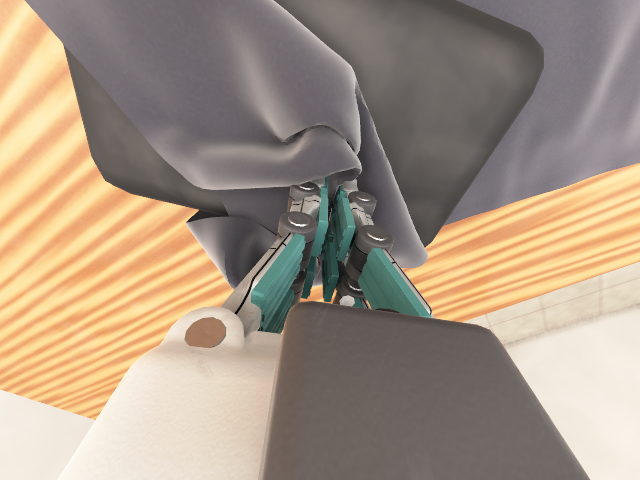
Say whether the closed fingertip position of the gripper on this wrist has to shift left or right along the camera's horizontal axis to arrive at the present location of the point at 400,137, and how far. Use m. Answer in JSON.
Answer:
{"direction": "right", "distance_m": 0.044}

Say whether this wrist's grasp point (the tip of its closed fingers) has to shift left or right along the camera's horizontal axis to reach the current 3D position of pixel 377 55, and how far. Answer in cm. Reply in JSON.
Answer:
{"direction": "right", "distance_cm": 2.6}

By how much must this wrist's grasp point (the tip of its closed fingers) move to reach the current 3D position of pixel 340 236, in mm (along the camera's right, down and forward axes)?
(6, 11, -41)

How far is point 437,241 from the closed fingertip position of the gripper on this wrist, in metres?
0.196

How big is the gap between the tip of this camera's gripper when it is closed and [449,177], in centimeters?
8.6

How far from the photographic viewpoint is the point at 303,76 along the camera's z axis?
0.105 metres

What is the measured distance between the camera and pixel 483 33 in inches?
4.74

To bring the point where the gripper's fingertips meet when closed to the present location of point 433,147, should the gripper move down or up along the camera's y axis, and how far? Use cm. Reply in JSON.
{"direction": "up", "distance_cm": 4.3}

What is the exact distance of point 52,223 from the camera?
0.891 ft

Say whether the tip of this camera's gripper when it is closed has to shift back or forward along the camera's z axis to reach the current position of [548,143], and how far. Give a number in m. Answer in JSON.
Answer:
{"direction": "forward", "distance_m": 0.075}

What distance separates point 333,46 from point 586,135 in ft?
0.826

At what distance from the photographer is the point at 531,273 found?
321mm

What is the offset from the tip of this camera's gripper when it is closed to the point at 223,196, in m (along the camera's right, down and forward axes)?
(-0.067, -0.017, 0.015)

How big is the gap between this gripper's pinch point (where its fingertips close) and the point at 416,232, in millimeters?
67

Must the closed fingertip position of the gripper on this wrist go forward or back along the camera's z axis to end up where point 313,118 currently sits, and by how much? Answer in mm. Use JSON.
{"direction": "back", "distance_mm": 41}

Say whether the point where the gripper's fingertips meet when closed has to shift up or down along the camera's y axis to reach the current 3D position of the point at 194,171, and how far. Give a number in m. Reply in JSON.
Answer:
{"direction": "up", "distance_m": 0.025}

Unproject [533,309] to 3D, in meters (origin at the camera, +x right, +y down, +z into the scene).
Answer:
(1.307, 0.425, 1.515)

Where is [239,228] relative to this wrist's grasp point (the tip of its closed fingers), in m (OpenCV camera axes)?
(-0.057, 0.005, 0.019)

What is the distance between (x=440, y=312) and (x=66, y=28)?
17.28 inches

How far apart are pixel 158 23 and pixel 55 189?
24.2cm
